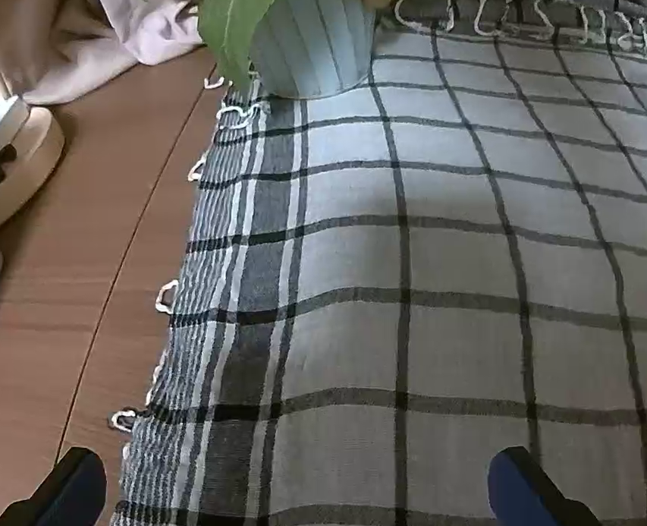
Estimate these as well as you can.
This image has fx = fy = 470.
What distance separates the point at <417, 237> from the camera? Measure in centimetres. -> 25.3
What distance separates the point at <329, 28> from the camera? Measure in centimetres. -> 30.9
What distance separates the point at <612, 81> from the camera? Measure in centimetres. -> 34.3
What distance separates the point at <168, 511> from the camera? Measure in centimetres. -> 17.8
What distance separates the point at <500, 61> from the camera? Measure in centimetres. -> 37.1
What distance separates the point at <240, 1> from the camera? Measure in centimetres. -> 21.9
